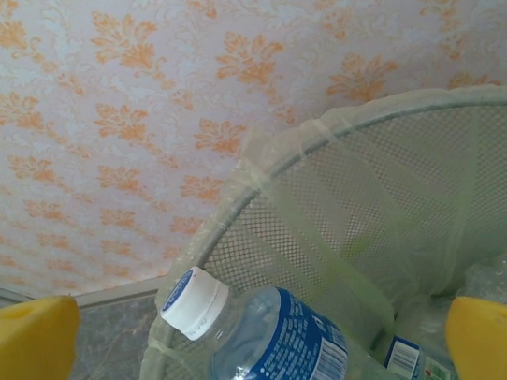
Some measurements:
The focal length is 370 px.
Looking at this image, if the gripper moves 3 inches forward, will the fingertips stop short of the bin at (362, 210)? (yes/no)
Answer: yes
Looking through the camera, how would the white cap at (195, 303) have to move, left/right, up/down and forward/back, to end up at the bin at (362, 210)? A rough figure will do.
Answer: right 4 inches; up 2 inches; forward 3 inches
To move the bin at (362, 210) onto the spot where the blue-labelled bottle at (272, 352) is, which way and how far in camera left/right, up/down and forward/back? A rough figure will do.
Answer: left 2 inches; down 2 inches; back 3 inches
